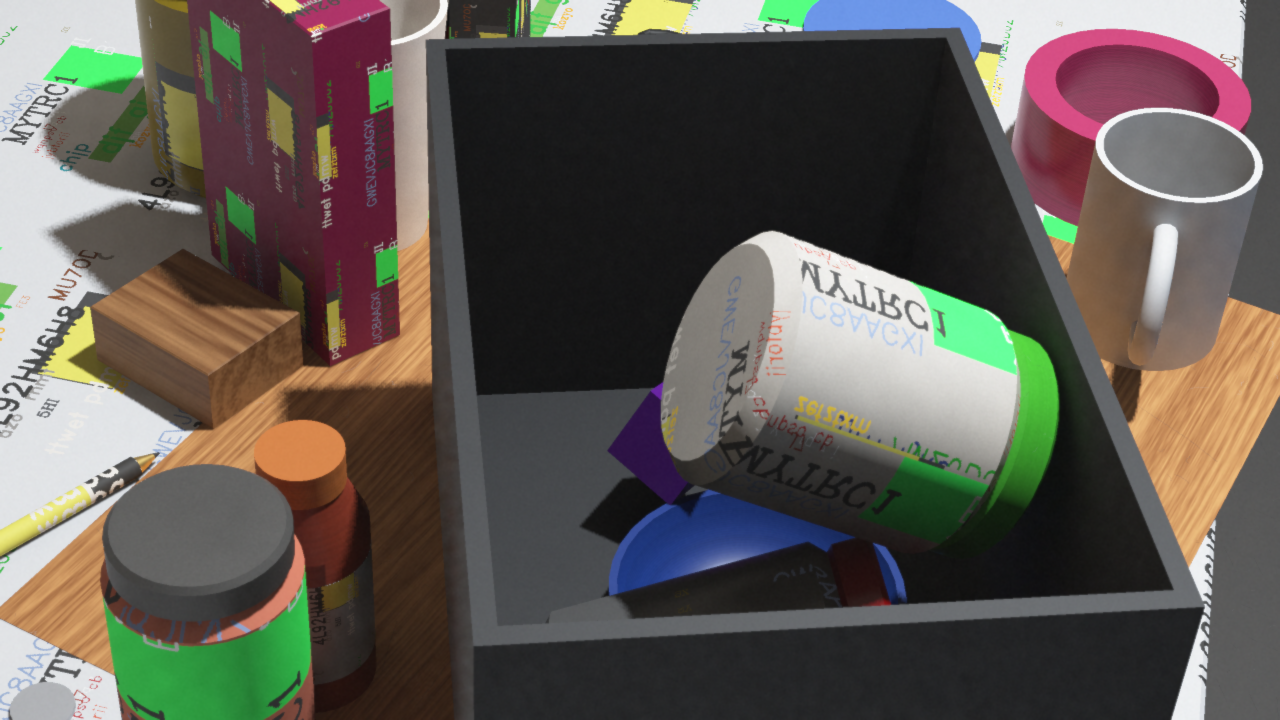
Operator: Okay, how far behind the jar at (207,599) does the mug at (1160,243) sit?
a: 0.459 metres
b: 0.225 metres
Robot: b
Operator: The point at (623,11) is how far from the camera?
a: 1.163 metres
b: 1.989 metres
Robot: a
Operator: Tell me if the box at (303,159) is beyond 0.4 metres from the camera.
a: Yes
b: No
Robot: a
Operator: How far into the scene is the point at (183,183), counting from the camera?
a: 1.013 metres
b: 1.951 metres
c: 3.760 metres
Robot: a
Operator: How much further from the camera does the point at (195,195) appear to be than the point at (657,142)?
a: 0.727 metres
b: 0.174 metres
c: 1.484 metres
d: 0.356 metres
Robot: b
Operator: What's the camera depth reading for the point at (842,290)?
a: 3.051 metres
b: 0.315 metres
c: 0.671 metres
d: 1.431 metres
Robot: c
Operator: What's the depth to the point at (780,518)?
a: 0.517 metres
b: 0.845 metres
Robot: b
